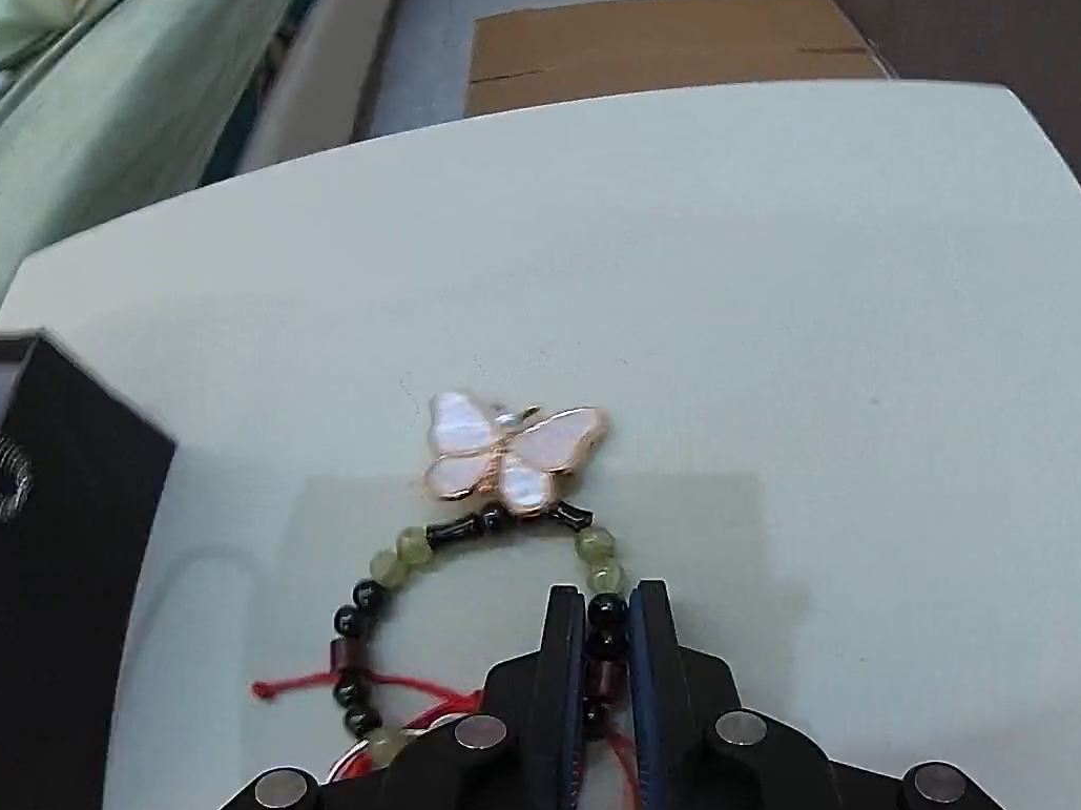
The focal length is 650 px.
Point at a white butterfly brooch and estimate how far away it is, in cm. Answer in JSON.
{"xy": [499, 452], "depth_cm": 13.8}
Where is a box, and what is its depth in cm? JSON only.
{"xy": [681, 39], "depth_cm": 91.3}
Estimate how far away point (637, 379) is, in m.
0.148
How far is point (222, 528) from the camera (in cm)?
14.4
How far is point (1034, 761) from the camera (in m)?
0.100
